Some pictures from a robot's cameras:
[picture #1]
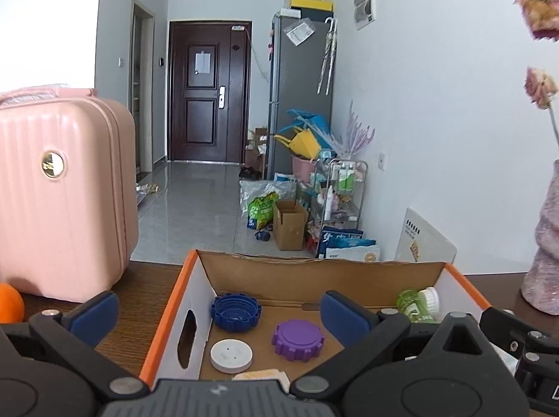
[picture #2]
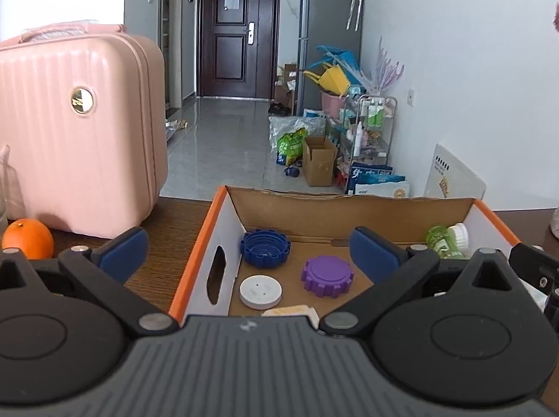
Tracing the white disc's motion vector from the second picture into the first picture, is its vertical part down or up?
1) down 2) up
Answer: 1)
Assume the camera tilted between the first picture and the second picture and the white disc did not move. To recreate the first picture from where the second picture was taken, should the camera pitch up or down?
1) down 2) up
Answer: 2)
